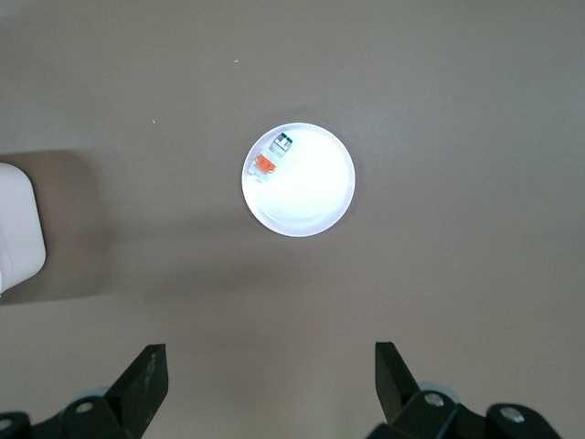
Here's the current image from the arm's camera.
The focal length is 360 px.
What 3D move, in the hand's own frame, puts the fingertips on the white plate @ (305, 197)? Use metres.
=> 0.033 meters to the right; 0.049 meters up; 0.440 meters forward
